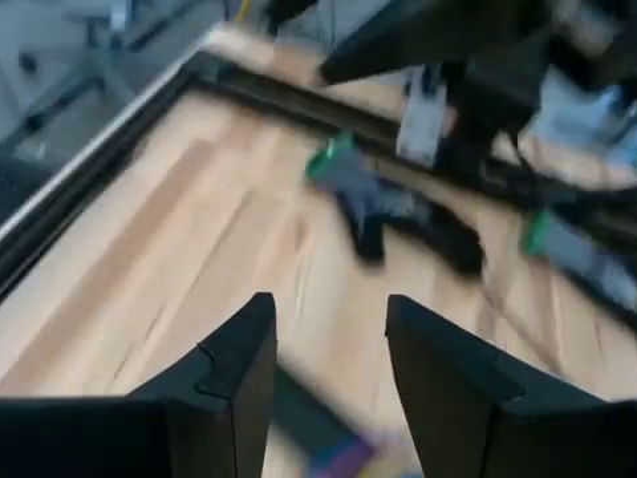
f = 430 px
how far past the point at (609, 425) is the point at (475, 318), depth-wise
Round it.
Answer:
Depth difference is 15 inches.
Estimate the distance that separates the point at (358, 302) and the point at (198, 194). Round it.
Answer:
Estimated: 8 inches.
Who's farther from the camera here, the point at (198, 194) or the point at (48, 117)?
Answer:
The point at (48, 117), I'd say.
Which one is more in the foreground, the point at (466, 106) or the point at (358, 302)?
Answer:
Should be the point at (358, 302).
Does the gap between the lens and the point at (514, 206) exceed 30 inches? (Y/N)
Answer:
N
